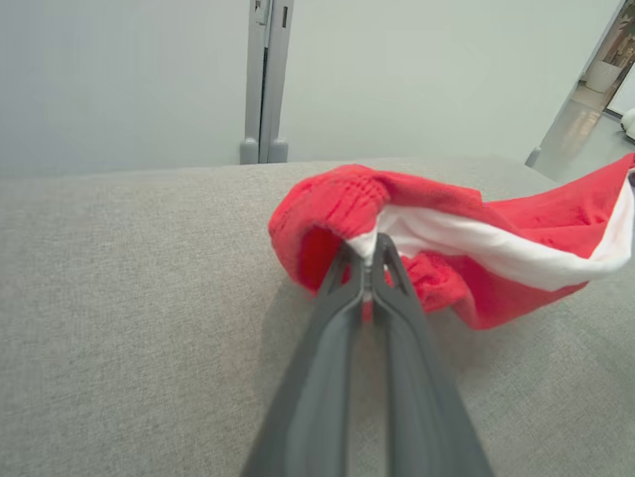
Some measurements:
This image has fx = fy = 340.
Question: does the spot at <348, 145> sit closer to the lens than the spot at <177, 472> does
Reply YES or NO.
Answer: NO

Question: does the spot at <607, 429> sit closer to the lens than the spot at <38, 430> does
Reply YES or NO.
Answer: NO

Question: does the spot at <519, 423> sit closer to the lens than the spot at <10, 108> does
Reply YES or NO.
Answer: YES

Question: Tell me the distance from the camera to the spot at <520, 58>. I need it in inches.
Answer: 34.9 in

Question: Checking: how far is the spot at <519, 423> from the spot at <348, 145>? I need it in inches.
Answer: 29.8 in

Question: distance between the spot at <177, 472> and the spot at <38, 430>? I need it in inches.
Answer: 2.8 in

